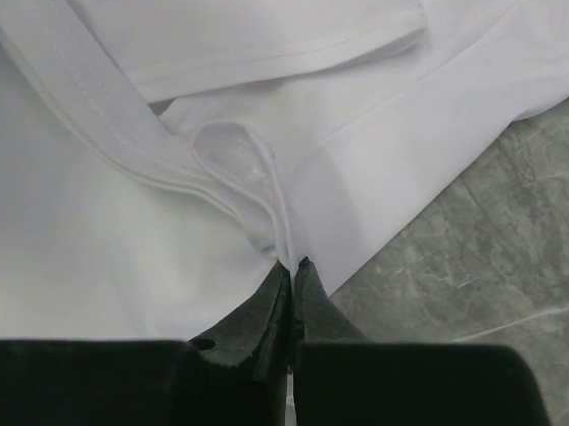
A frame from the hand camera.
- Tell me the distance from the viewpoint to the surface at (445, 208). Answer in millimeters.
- 207 mm.
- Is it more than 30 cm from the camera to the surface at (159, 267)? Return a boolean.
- False
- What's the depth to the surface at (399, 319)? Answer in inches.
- 8.4 in.
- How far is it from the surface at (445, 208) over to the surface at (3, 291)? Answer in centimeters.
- 21.9 cm.
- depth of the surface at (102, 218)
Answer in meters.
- 0.191 m.
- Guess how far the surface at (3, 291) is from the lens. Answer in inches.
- 7.5 in.
